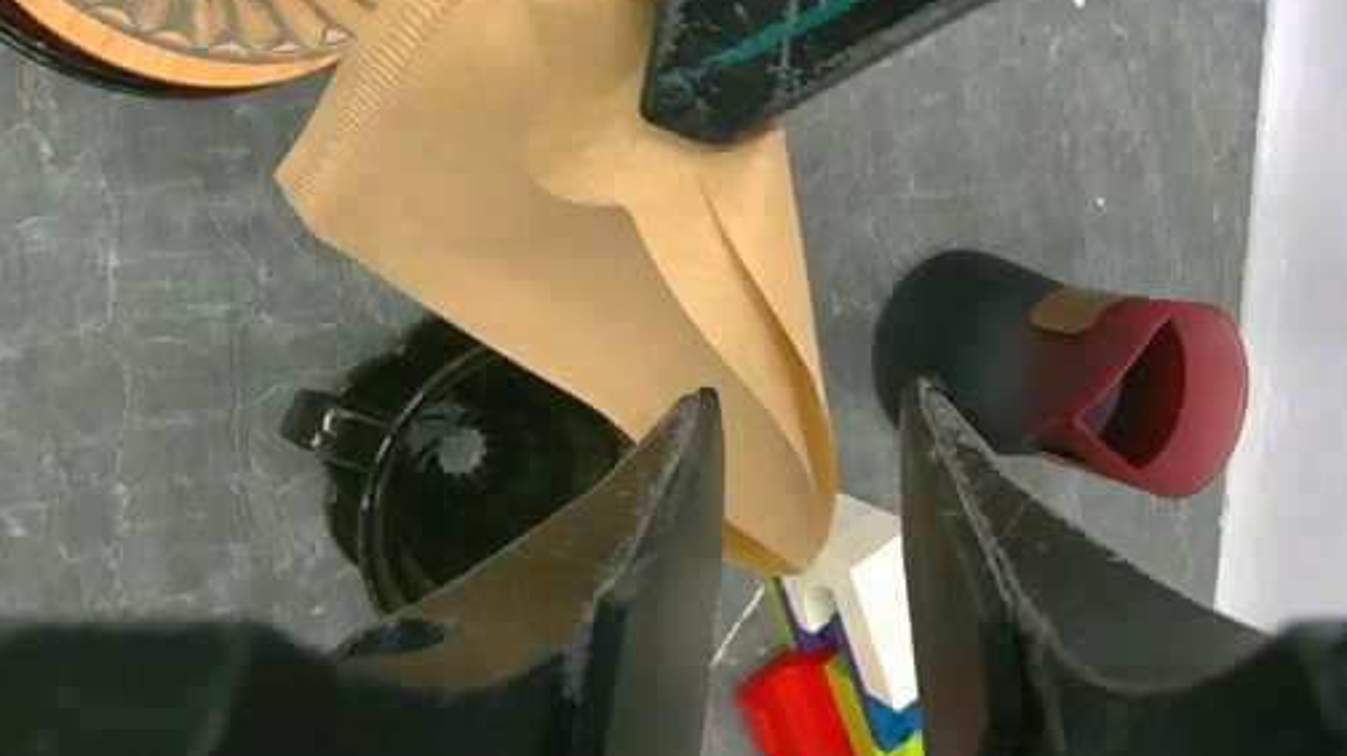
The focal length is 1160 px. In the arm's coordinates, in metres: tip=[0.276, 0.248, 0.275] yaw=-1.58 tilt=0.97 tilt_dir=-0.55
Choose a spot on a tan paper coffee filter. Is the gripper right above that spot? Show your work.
Tan paper coffee filter: pixel (589, 239)
Going straight down, the gripper lands at: (641, 364)
Error right in the image ~ -0.014 m
Error up in the image ~ 0.021 m
Image right, in the arm's axes = (cos(yaw), sin(yaw)) = (cos(-1.58), sin(-1.58)) = (-0.009, -1.000)
Image up, in the arm's axes = (-sin(yaw), cos(yaw)) = (1.000, -0.009)
Move = error right * image right + error up * image up = -0.014 * (-0.009, -1.000) + 0.021 * (1.000, -0.009) = (0.021, 0.014) m
New position = tip + move = (0.276, 0.248) + (0.021, 0.014) = (0.297, 0.262) m
Length of the move = sqrt(0.021**2 + 0.014**2) = 0.025 m
Lined up (within 0.02 m)? 0.025 >= 0.02, so no
